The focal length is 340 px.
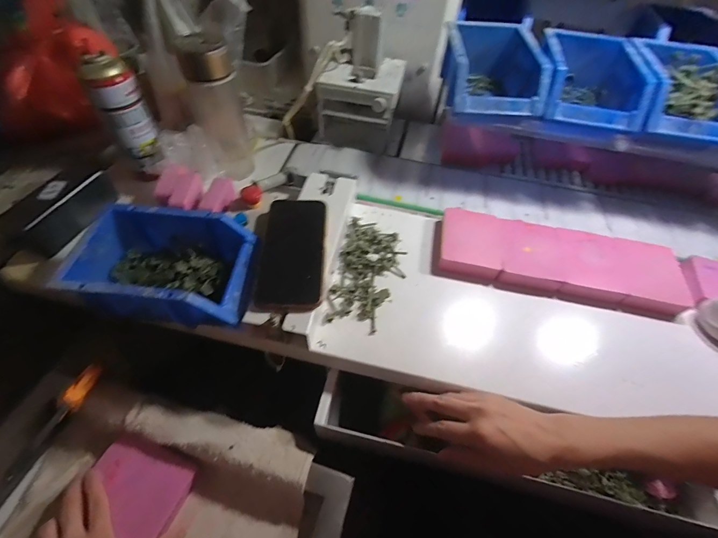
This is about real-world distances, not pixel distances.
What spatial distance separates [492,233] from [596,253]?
13.6 centimetres

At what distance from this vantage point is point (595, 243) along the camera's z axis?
0.455 metres

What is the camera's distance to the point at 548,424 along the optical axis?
0.315 metres

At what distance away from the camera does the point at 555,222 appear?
510mm

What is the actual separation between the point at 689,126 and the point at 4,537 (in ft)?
2.940

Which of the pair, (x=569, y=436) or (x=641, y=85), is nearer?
(x=569, y=436)

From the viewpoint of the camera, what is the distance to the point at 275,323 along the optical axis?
0.360 m

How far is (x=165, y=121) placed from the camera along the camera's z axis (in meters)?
0.546

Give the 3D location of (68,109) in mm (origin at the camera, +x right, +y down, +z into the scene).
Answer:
(-436, -240, 503)

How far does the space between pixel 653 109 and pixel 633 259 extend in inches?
7.56

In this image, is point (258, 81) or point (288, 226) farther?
point (258, 81)

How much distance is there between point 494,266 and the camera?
44.7cm

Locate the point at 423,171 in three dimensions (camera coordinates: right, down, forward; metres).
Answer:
(0.112, -0.169, 0.579)

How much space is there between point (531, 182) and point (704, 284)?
26.6 centimetres

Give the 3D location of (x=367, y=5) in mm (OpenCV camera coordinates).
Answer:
(13, -422, 538)

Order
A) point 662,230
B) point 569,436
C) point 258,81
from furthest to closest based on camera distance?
point 258,81
point 662,230
point 569,436

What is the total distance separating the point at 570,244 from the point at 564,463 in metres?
0.279

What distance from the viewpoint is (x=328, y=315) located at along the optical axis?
406mm

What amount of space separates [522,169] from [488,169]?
6.5 centimetres

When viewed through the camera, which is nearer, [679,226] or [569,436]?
[569,436]

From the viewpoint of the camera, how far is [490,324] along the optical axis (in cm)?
87.6

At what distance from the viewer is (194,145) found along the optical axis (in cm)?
52.4

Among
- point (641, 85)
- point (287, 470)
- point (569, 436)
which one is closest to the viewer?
point (569, 436)
